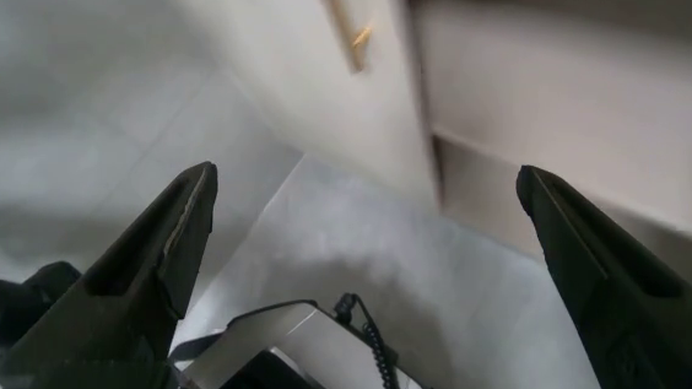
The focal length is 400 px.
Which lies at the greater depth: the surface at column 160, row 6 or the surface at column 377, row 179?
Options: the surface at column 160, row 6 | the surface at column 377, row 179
the surface at column 377, row 179
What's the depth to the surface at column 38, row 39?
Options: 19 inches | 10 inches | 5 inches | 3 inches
19 inches
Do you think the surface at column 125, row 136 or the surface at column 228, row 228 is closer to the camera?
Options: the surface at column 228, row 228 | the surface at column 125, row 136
the surface at column 125, row 136
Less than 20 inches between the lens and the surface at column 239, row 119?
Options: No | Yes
No
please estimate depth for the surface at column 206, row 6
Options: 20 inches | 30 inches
20 inches
